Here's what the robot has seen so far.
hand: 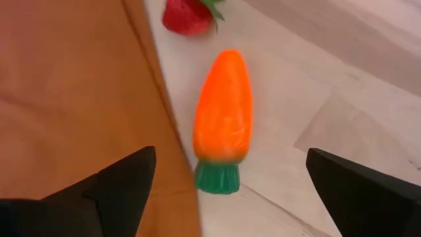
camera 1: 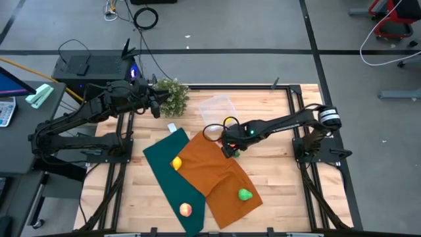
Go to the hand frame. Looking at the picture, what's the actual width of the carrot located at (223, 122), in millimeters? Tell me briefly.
Looks like 35 mm.

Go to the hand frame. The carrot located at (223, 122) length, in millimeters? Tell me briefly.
around 89 mm

